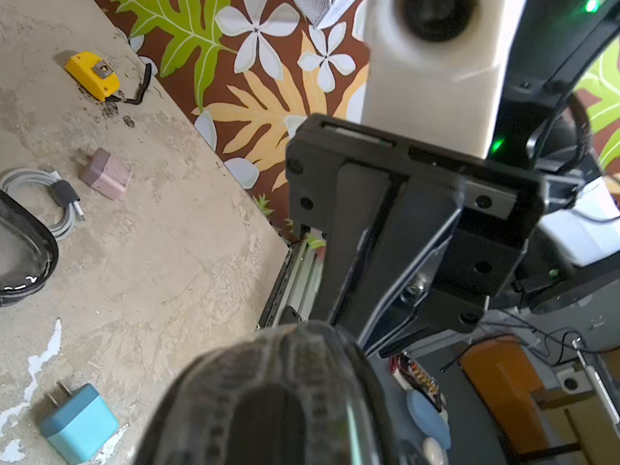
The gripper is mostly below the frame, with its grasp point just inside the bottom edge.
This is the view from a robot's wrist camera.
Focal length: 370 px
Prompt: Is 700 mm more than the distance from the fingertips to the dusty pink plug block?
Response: yes

